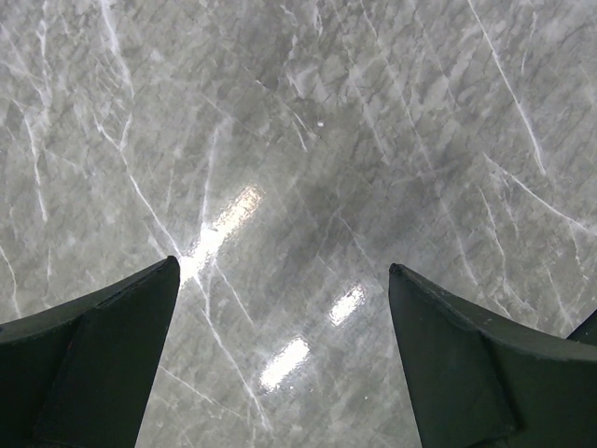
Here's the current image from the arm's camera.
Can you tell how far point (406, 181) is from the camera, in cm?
Approximately 27.9 centimeters
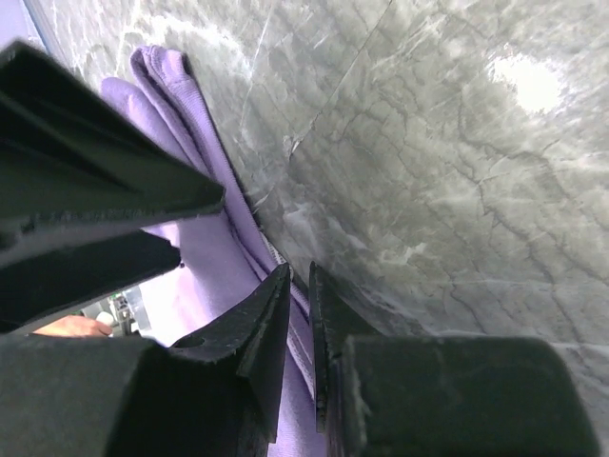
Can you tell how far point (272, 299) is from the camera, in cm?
Approximately 11.2 centimeters
